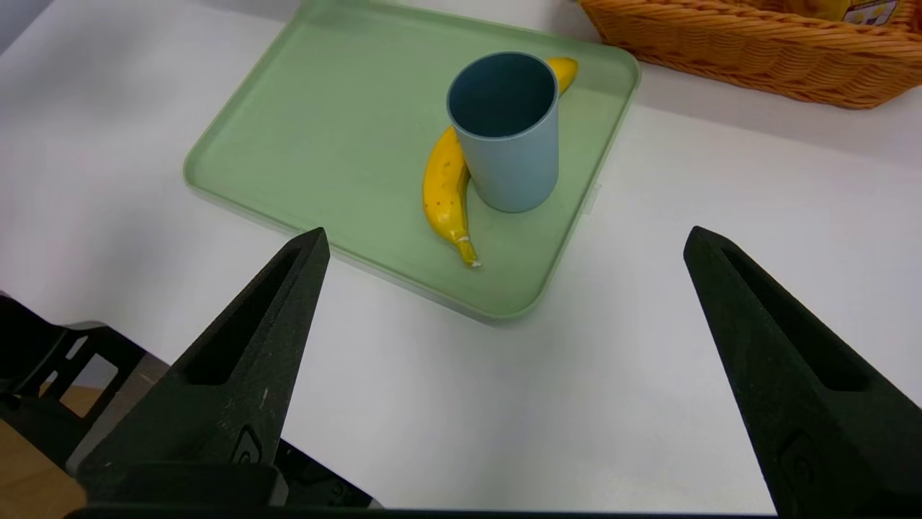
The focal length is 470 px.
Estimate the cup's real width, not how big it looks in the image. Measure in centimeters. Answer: 6.5 centimetres
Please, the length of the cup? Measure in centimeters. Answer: 11.3 centimetres
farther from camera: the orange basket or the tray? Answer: the tray
